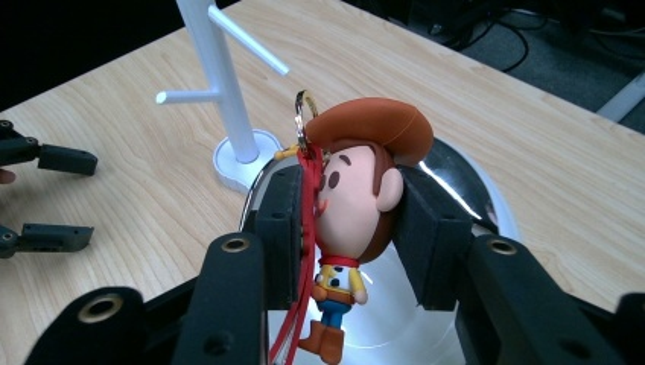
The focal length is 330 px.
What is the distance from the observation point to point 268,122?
12.77 inches

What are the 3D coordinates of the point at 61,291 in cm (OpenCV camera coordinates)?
(-18.8, 7.9, 23.7)

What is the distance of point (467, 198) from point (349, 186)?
0.176ft

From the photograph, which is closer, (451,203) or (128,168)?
(451,203)

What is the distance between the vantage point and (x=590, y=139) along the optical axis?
11.15 inches

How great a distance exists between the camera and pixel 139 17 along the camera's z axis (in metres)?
0.667

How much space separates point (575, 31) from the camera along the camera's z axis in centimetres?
114.9

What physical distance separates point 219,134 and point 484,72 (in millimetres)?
279

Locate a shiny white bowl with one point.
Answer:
(457, 189)

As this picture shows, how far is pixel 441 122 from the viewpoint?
0.308 metres

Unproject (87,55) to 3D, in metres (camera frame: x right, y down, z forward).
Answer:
(-0.459, -0.248, 0.643)

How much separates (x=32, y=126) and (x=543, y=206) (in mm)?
490

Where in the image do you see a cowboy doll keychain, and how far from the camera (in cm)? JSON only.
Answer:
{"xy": [353, 175], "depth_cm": 9.4}

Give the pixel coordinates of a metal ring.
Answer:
(303, 107)

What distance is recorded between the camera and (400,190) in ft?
0.298

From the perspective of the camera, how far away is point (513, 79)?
335mm

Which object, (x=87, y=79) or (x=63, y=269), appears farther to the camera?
(x=87, y=79)

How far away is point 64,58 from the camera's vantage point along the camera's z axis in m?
0.620

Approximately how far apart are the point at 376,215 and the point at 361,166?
15 millimetres

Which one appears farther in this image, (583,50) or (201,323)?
(583,50)
